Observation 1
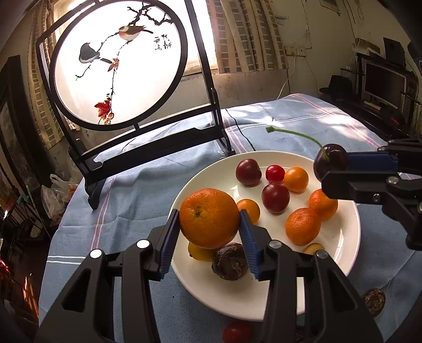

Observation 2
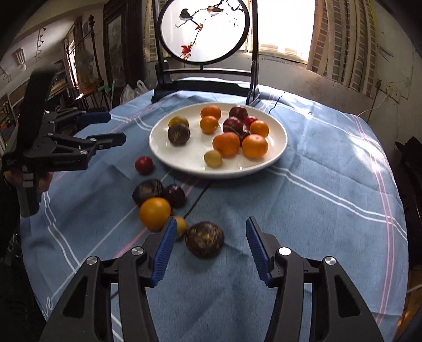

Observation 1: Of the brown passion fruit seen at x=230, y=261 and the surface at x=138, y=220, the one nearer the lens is the brown passion fruit seen at x=230, y=261.
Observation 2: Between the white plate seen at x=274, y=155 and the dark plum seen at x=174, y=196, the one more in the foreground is the dark plum.
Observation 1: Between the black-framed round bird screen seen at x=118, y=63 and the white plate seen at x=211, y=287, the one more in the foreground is the white plate.
